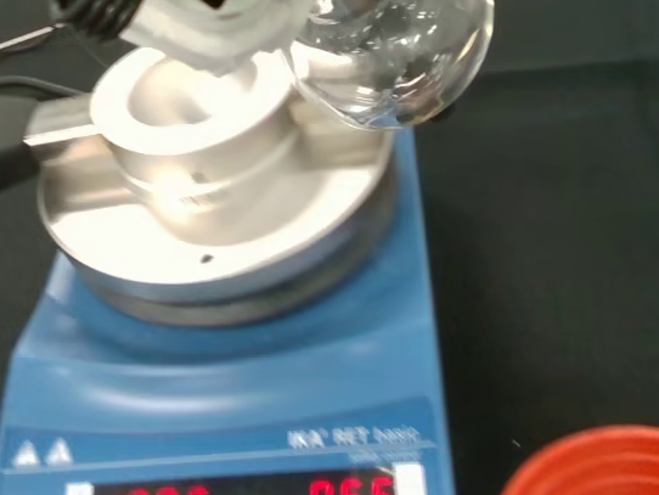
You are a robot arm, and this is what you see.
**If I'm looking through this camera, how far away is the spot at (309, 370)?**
The depth is 25.5 centimeters.

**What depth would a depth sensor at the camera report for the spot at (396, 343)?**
Around 25.6 centimeters.

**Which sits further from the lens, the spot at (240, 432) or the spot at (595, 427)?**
the spot at (595, 427)

